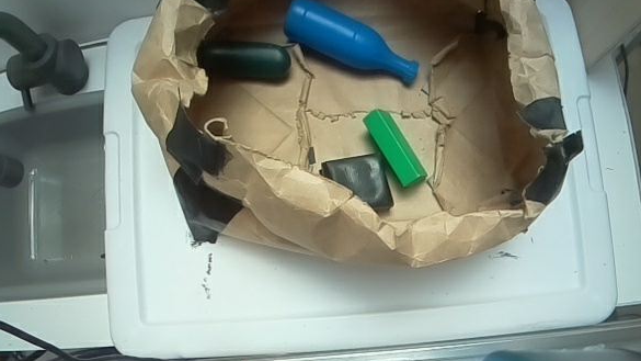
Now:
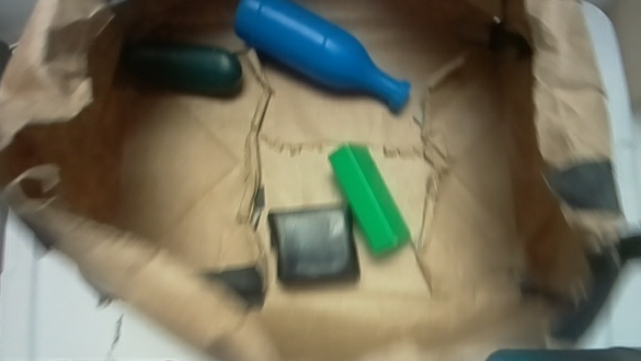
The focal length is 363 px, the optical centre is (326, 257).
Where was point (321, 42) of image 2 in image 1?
[352, 36]
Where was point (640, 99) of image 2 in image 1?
[591, 62]
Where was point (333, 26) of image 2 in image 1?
[359, 23]
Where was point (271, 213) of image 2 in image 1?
[325, 162]
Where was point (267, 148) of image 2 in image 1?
[313, 118]
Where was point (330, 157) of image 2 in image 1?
[364, 119]
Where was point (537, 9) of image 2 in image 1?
[507, 6]
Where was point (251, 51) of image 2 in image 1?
[296, 45]
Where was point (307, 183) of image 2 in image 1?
[345, 143]
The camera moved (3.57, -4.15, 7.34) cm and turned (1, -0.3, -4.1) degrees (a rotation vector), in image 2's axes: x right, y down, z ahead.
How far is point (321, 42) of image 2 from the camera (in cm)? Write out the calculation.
Match in image 1: (352, 36)
Lens distortion: too large to triangulate
Estimated depth ≈ 20.5 cm
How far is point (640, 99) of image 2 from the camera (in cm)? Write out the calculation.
Match in image 1: (591, 62)
Lens distortion: too large to triangulate
Estimated depth ≈ 20.5 cm
